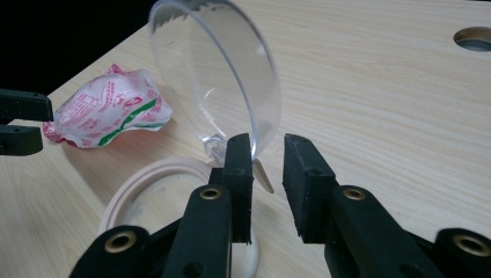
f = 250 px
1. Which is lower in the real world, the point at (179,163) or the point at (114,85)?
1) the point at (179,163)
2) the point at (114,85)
2) the point at (114,85)
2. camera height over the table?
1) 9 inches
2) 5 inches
1) 9 inches
